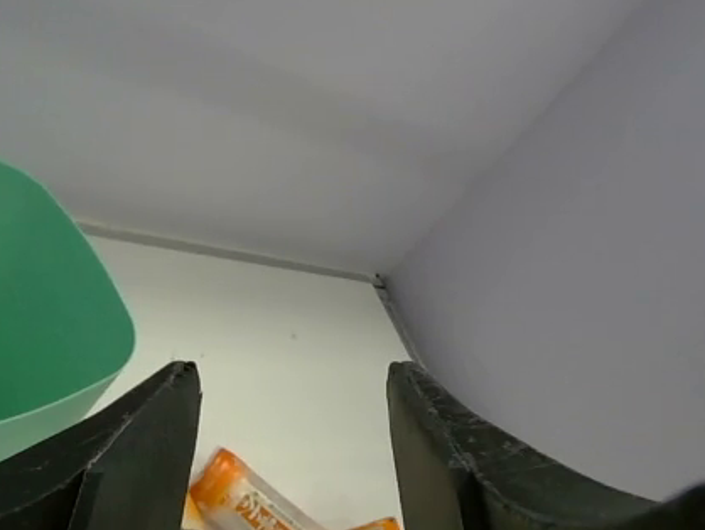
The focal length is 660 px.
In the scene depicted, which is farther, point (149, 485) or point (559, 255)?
point (559, 255)

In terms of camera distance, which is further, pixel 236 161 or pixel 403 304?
pixel 403 304

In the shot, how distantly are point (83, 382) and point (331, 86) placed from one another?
0.546 metres

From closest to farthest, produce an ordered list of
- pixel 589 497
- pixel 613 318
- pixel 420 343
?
pixel 589 497
pixel 613 318
pixel 420 343

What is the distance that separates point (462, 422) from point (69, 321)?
0.435 metres

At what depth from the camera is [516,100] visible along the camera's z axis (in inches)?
40.70

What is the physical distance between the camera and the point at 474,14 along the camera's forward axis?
0.874 meters

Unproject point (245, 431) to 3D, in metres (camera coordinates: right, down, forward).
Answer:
(-0.128, 0.198, 0.774)

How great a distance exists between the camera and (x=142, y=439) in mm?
99

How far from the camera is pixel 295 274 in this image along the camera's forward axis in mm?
1061

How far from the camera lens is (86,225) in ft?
2.786

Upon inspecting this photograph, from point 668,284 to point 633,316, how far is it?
0.062 m

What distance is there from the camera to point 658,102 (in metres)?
0.936

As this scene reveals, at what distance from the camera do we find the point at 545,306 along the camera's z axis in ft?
3.344

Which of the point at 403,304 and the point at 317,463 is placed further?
the point at 403,304

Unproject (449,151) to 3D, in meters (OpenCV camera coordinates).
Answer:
(0.152, -0.179, 1.064)

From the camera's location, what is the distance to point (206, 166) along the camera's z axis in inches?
35.16

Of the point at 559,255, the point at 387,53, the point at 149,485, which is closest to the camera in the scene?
the point at 149,485

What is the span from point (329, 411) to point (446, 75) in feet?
1.609

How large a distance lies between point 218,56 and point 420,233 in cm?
55.1

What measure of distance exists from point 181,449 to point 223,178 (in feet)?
2.703

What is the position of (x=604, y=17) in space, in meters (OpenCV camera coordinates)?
(0.357, -0.350, 0.970)

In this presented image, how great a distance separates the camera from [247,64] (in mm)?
798
